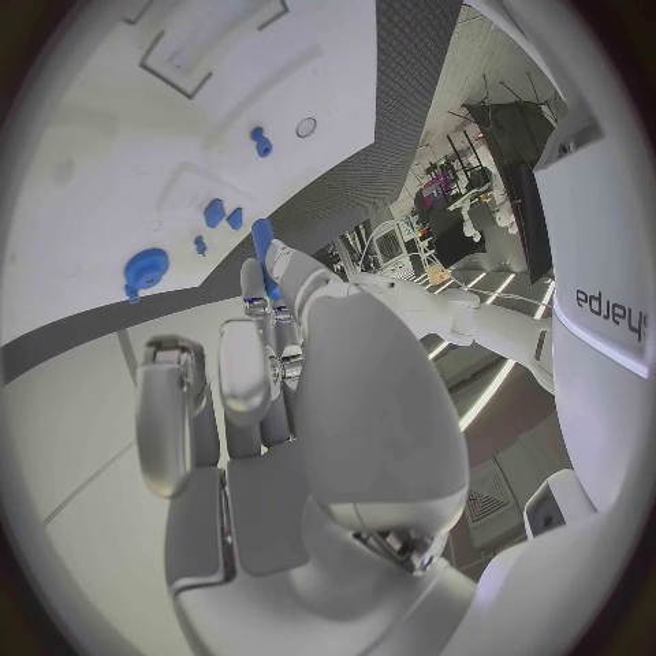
Which would the camera see as farther away: the surface at (174, 189) or the surface at (231, 230)?
Answer:
the surface at (231, 230)
In this image, which is closer: the surface at (305, 242) or the surface at (282, 207)?
Answer:
the surface at (282, 207)
What's the length of the vector from the surface at (321, 220) to the surface at (387, 144)?
Answer:
~22.3 cm
How far away does the surface at (387, 144) sit from the point where this was shot?
Answer:
~23.3 cm
I need the depth offset of the surface at (447, 231) relative to the surface at (321, 220), please.
Answer:
~189.8 cm
How far would I have to move to get from the surface at (305, 242) to the surface at (231, 230) in a straight line?
Answer:
~29.7 cm
